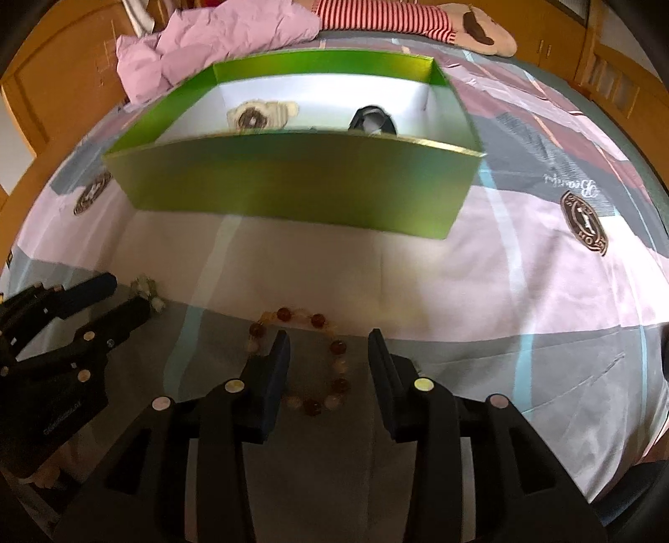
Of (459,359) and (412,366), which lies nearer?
(412,366)

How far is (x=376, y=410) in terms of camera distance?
0.381 ft

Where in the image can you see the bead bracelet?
(301, 361)

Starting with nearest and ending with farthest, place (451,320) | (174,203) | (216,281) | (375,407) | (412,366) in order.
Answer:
(412,366)
(375,407)
(451,320)
(216,281)
(174,203)

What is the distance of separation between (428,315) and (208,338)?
0.13 m

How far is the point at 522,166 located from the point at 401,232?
7.45 inches

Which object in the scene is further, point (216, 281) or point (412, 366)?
point (216, 281)

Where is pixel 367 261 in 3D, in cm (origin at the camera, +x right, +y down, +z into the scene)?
(2.3, -0.7, 15.8)

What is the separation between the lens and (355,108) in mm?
256

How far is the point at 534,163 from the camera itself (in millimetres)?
208

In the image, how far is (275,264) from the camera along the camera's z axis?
161 millimetres

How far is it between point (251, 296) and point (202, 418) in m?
0.10

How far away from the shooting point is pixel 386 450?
105 millimetres

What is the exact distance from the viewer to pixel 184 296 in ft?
0.50

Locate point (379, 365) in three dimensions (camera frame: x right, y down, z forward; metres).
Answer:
(0.019, 0.036, 0.094)

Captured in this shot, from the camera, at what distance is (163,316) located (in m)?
0.15

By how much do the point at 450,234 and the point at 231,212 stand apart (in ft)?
0.53

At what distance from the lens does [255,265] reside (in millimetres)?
161
